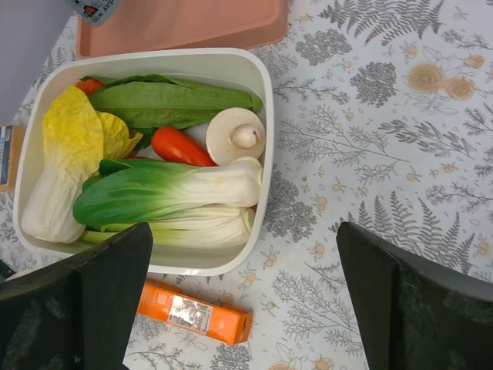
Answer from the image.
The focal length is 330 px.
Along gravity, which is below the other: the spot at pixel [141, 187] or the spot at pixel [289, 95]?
The spot at pixel [289, 95].
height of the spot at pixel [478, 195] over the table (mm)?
Approx. 0 millimeters.
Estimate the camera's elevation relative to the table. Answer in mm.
Approx. 429 millimeters.
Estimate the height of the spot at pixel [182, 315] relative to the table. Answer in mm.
Approx. 31 millimeters.
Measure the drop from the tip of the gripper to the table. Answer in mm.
Approx. 285 millimeters.
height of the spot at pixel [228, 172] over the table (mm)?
Approx. 78 millimeters.
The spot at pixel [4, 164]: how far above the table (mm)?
Approx. 37 millimeters.
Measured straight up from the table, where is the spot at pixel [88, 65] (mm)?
Approx. 80 millimeters.
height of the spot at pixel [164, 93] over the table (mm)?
Approx. 63 millimeters.
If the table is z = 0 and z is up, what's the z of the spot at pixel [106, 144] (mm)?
Approx. 69 millimeters.
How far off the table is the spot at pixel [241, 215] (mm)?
Approx. 50 millimeters.
